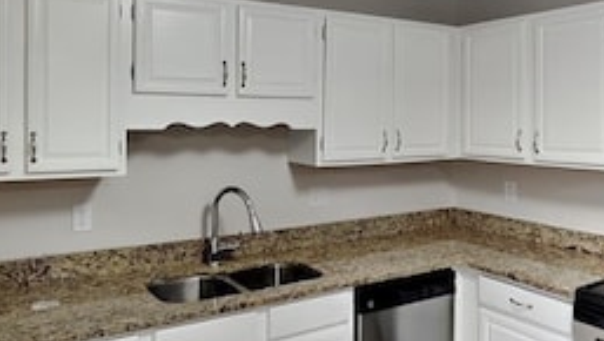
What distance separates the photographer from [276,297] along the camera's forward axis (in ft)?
8.27

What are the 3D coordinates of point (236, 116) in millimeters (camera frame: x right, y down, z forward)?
(-295, -235, 2782)

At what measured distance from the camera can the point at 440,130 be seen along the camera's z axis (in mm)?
3488

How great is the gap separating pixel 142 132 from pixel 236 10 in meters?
0.70

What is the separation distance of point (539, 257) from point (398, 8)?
5.56 feet

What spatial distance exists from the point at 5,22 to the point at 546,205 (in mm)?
2798

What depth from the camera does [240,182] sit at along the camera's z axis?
3190 mm

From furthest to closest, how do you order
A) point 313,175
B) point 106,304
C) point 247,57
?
point 313,175, point 247,57, point 106,304

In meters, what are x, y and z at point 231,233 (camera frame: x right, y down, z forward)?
(-0.36, 0.33, 3.16)

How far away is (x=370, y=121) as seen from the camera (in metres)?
3.24

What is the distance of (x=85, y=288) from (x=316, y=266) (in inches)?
42.2

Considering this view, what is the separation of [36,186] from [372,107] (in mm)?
1661

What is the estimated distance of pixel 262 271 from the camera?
3.00m

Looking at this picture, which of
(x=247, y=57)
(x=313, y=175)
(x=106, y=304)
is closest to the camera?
(x=106, y=304)

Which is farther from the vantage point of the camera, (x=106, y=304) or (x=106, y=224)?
(x=106, y=224)

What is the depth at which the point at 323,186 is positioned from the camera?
11.5 feet

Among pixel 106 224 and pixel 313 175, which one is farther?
pixel 313 175

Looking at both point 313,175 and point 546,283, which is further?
point 313,175

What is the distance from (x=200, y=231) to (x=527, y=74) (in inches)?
71.0

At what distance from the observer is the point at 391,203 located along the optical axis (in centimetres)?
383

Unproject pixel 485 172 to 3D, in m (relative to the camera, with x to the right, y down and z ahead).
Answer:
(1.13, 0.02, 3.85)

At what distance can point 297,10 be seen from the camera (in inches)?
115

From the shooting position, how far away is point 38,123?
230 centimetres
